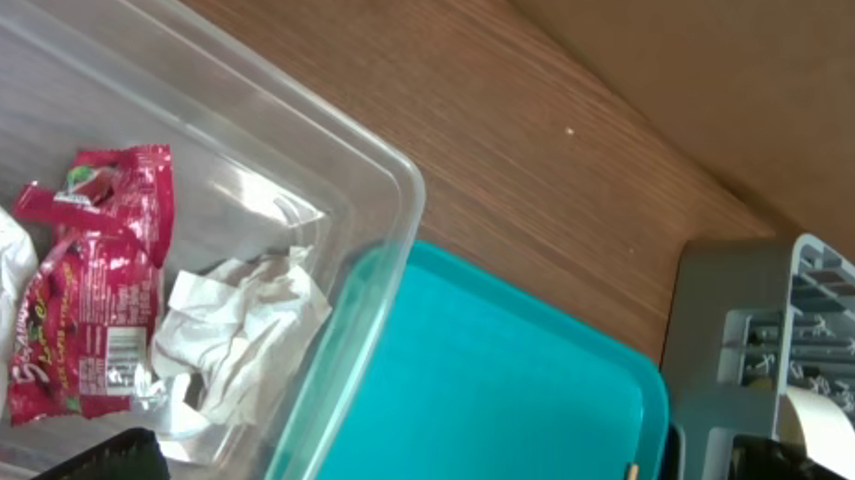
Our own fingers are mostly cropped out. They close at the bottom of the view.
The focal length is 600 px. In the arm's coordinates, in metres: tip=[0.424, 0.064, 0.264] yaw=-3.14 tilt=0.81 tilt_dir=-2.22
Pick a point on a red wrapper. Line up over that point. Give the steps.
Red wrapper: at (91, 309)
Where the gripper would land: (188, 377)
Error right in the picture ≈ -0.045 m
Error up in the picture ≈ 0.032 m
Picture right, in the arm's axes = (cos(yaw), sin(yaw)) = (cos(-3.14), sin(-3.14)) = (-1.000, -0.002)
Picture up, in the arm's axes = (-sin(yaw), cos(yaw)) = (0.002, -1.000)
Move = error right × picture right + error up × picture up = -0.045 × (-1.000, -0.002) + 0.032 × (0.002, -1.000) = (0.045, -0.032) m
Target = tip + move = (0.424, 0.064) + (0.045, -0.032) = (0.469, 0.032) m
Distance to move = √(0.045² + (-0.032)²) = 0.055 m
Lined up to begin with (within 0.02 m)? 0.055 ≥ 0.02, so no
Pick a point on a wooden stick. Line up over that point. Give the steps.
Wooden stick: at (632, 468)
Where the gripper would land: (188, 377)
Error right in the picture ≈ 0.339 m
Error up in the picture ≈ -0.080 m
Picture right, in the arm's axes = (cos(yaw), sin(yaw)) = (cos(-3.14), sin(-3.14)) = (-1.000, -0.002)
Picture up, in the arm's axes = (-sin(yaw), cos(yaw)) = (0.002, -1.000)
Move = error right × picture right + error up × picture up = 0.339 × (-1.000, -0.002) + (-0.080) × (0.002, -1.000) = (-0.339, 0.079) m
Target = tip + move = (0.424, 0.064) + (-0.339, 0.079) = (0.085, 0.143) m
Distance to move = √((-0.339)² + 0.079²) = 0.348 m
Lined up to begin with (within 0.02 m)? 0.348 ≥ 0.02, so no
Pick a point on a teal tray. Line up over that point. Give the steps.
Teal tray: at (506, 416)
Where the gripper would land: (188, 377)
Error right in the picture ≈ 0.216 m
Error up in the picture ≈ -0.032 m
Picture right, in the arm's axes = (cos(yaw), sin(yaw)) = (cos(-3.14), sin(-3.14)) = (-1.000, -0.002)
Picture up, in the arm's axes = (-sin(yaw), cos(yaw)) = (0.002, -1.000)
Move = error right × picture right + error up × picture up = 0.216 × (-1.000, -0.002) + (-0.032) × (0.002, -1.000) = (-0.216, 0.032) m
Target = tip + move = (0.424, 0.064) + (-0.216, 0.032) = (0.208, 0.096) m
Distance to move = √((-0.216)² + 0.032²) = 0.218 m
Lined up to begin with (within 0.02 m)? 0.218 ≥ 0.02, so no
